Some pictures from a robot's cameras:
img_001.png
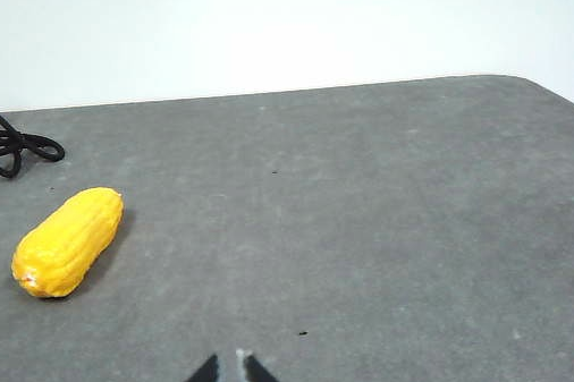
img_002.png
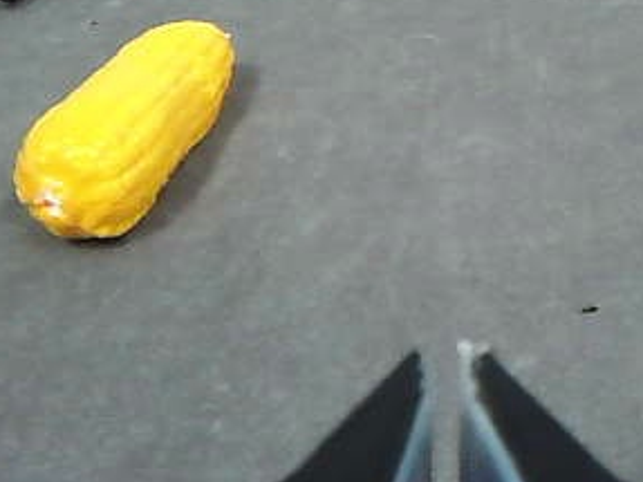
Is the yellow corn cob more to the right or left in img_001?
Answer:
left
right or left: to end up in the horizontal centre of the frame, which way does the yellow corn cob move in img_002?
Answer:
right
